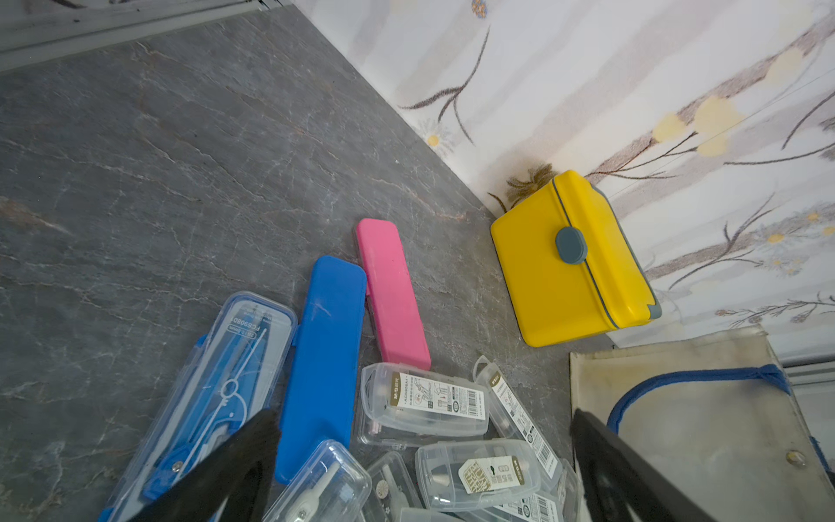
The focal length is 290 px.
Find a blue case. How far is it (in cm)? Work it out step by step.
Pixel: (317, 414)
Opposite edges: (292, 367), (356, 377)
Apparent span = √((356 − 292)² + (377 − 367)²) = 65 px
True span ≈ 4.9 cm
Depth = focal length × true span / apparent span = 290 × 4.9 / 65 = 21.9 cm
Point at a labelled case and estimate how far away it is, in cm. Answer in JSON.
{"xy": [224, 383], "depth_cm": 18.0}
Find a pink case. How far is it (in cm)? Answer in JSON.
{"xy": [392, 305], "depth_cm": 28.4}
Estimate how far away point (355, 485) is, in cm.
19.9
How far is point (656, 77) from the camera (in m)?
0.39
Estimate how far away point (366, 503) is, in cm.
20.6
